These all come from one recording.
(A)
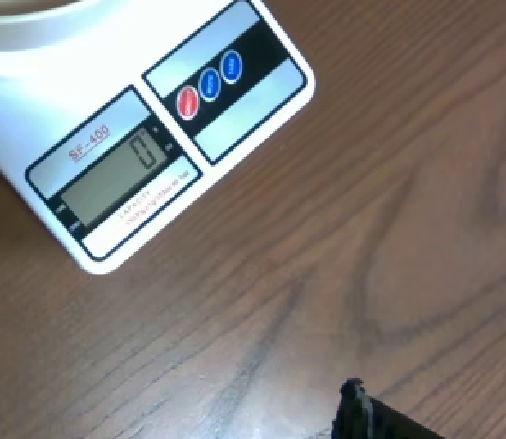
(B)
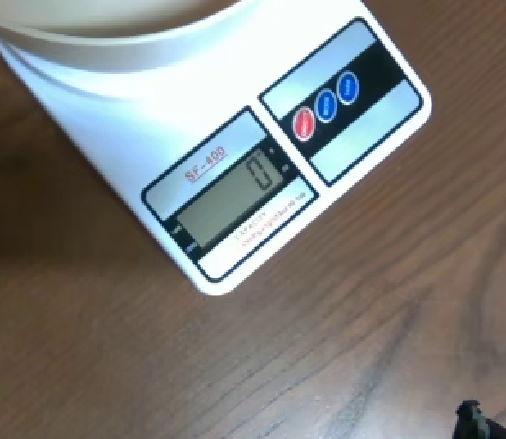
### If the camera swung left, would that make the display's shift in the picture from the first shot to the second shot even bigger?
yes

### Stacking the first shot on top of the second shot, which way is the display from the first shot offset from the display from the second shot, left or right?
left

